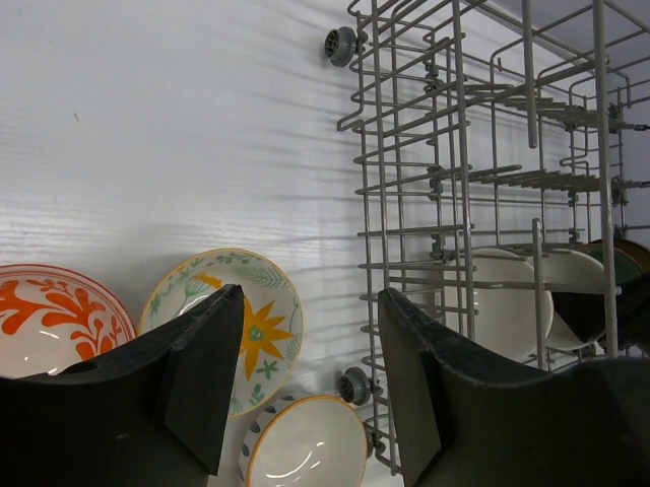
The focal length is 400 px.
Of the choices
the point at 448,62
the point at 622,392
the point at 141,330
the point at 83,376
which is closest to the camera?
the point at 622,392

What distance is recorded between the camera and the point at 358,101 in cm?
40.8

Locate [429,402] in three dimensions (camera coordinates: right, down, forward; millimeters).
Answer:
(19, 29, 76)

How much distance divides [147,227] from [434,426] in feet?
0.923

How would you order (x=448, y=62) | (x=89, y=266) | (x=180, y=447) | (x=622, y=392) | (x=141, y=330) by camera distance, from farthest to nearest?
(x=448, y=62) → (x=89, y=266) → (x=141, y=330) → (x=180, y=447) → (x=622, y=392)

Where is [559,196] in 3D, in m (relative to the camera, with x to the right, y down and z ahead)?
(0.344, -0.079, 0.588)

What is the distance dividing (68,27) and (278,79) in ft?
0.534

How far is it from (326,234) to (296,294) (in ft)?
0.300

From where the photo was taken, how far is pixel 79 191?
0.277 metres

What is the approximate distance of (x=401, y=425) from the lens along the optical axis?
108 millimetres

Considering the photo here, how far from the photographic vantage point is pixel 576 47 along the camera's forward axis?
25.85 inches

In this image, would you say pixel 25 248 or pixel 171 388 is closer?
pixel 171 388

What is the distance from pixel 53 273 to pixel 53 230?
0.059 meters

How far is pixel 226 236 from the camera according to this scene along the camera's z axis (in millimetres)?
334

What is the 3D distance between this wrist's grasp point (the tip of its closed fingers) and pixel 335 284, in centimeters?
24.3

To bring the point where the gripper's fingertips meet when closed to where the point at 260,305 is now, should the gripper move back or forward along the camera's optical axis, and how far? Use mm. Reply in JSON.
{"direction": "forward", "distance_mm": 178}

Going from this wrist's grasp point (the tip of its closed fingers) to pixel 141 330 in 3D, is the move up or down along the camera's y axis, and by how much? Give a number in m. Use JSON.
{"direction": "down", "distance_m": 0.035}

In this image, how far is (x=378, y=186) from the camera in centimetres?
38.9

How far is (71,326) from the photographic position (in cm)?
25.7

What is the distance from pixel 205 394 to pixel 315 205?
0.953 feet

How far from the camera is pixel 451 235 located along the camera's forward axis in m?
0.471

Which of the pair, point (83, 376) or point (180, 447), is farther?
point (180, 447)

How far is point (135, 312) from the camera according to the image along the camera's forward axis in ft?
0.964

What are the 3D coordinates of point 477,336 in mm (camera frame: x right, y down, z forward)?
(151, 88, 399)

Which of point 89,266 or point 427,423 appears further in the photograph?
point 89,266

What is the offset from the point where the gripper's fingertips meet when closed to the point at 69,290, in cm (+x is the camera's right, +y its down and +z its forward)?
(-15.3, 0.9, 9.1)

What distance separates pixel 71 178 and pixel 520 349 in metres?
0.398
